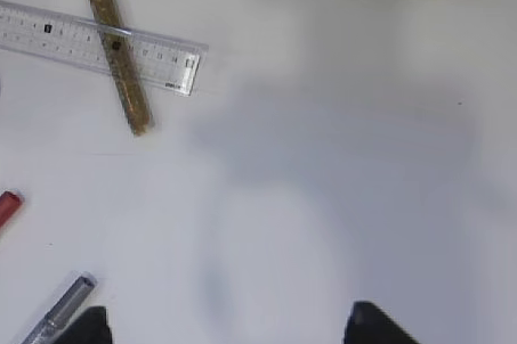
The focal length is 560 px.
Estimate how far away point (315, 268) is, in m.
0.334
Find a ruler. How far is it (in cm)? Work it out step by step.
Location: (167, 62)
Opposite edges: (83, 67), (93, 22)
Span in the image = sqrt((93 - 83)**2 + (67 - 22)**2) = 46 px
Actual span ~ 2.9 cm
Depth = focal length * actual span / span in the image = 560 * 2.9 / 46 = 35.3 cm
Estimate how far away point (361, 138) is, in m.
0.336
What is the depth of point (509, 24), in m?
0.328
